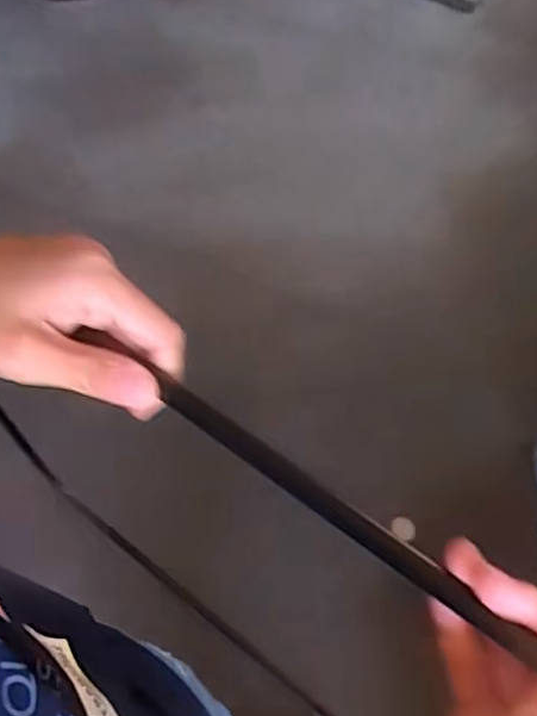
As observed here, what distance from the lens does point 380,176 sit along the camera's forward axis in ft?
6.342

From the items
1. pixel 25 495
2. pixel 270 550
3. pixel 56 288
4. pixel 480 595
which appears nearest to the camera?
pixel 480 595

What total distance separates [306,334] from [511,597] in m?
1.532

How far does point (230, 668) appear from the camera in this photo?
73.1 cm

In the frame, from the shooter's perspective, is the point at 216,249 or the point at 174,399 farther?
the point at 216,249

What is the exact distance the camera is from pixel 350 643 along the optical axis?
978 mm

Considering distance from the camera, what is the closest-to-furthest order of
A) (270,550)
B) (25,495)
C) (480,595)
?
1. (480,595)
2. (25,495)
3. (270,550)

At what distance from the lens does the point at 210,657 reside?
731 millimetres

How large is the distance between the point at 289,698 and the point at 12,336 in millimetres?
575

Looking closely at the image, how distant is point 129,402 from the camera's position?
30.6 centimetres

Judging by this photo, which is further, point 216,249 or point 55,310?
point 216,249

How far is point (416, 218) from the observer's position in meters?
1.962

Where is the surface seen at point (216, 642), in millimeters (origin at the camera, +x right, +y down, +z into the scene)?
(-55, 295, 734)

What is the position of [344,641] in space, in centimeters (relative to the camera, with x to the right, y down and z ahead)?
(10.6, 39.4, 97.9)

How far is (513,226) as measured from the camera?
191.4 cm

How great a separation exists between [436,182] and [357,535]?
1.779 m

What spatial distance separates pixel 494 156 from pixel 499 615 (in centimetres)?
179.4

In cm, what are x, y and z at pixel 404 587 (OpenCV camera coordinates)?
(18.3, 30.8, 95.3)

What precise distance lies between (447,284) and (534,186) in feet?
1.020

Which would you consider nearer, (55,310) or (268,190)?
(55,310)

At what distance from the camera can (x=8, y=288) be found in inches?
11.50

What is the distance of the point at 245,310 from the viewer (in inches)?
71.48

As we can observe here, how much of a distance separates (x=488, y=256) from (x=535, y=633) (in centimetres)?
178.9
